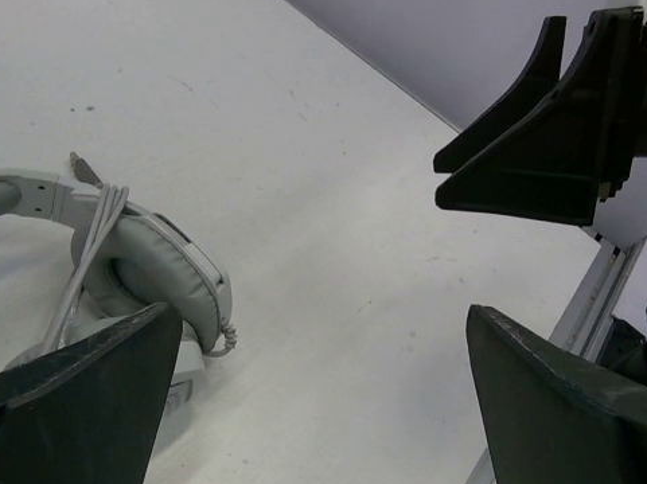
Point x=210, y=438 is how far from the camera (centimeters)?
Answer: 36.2 centimeters, roughly.
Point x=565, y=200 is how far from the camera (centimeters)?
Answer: 26.8 centimeters, roughly.
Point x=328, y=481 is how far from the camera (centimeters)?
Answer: 37.0 centimeters, roughly.
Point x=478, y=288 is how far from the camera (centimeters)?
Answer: 54.5 centimeters, roughly.
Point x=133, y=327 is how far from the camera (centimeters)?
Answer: 12.4 centimeters, roughly.
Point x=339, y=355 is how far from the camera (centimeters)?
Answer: 43.8 centimeters, roughly.
